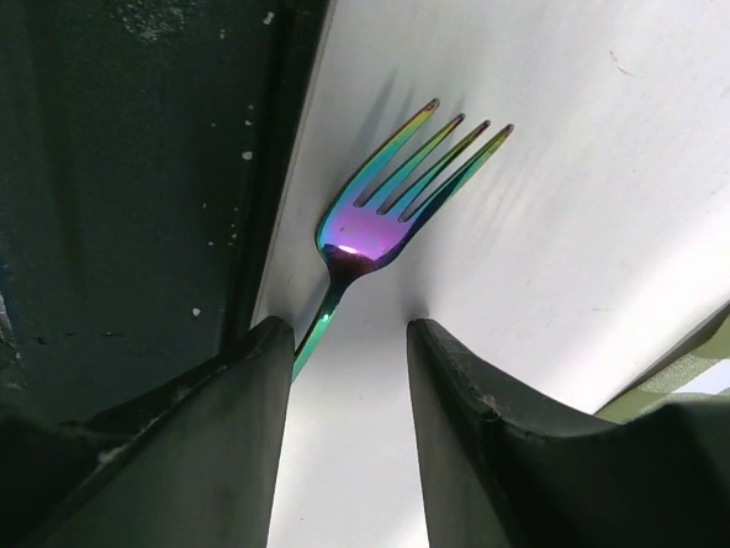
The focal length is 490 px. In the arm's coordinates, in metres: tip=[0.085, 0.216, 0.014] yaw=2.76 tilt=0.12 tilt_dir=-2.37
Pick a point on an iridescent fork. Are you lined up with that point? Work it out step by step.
Iridescent fork: at (364, 230)
Spot straight below the gripper: (348, 321)
Offset right in the picture ≈ 0.004 m
Offset up in the picture ≈ 0.038 m
Picture right, in the arm's axes = (cos(yaw), sin(yaw)) = (cos(2.76), sin(2.76)) = (-0.928, 0.372)
Picture up, in the arm's axes = (-sin(yaw), cos(yaw)) = (-0.372, -0.928)
Move = offset right × picture right + offset up × picture up = 0.004 × (-0.928, 0.372) + 0.038 × (-0.372, -0.928) = (-0.018, -0.034) m
Target = tip + move = (0.085, 0.216) + (-0.018, -0.034) = (0.067, 0.182) m
Distance to move = √((-0.018)² + (-0.034)²) = 0.038 m
Lined up (within 0.02 m)? 0.038 ≥ 0.02, so no
